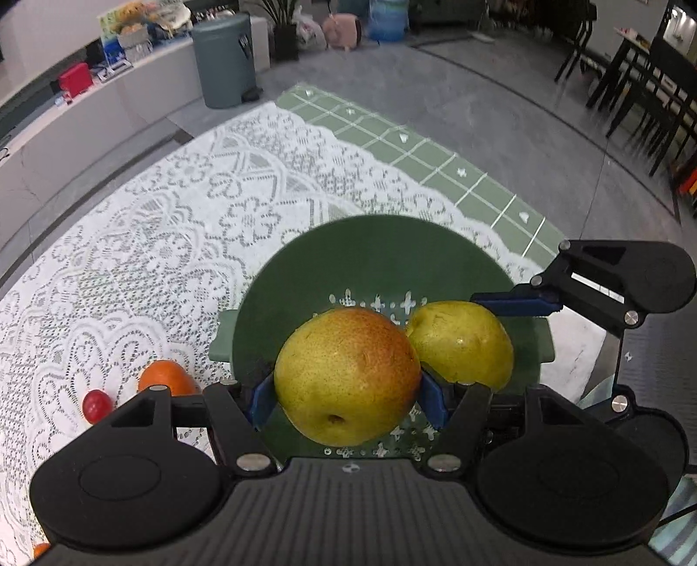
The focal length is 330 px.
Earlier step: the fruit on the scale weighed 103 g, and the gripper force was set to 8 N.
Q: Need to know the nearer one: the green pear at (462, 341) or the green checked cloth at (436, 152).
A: the green pear
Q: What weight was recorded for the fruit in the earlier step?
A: 103 g
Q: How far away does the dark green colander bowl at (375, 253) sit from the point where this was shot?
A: approximately 25.8 cm
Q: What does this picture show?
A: A black gripper with blue pads is at a large yellow-green fruit over a dark green colander on a lace-covered table, with another large fruit in the colander and smaller fruits nearby.
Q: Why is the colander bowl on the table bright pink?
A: It isn't pink; it's dark green.
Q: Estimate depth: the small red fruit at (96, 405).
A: approximately 20.1 cm
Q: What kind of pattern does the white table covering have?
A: It has an openwork lace pattern with flowers and scallops.
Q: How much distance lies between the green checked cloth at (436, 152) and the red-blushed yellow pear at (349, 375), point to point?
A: approximately 39.6 cm
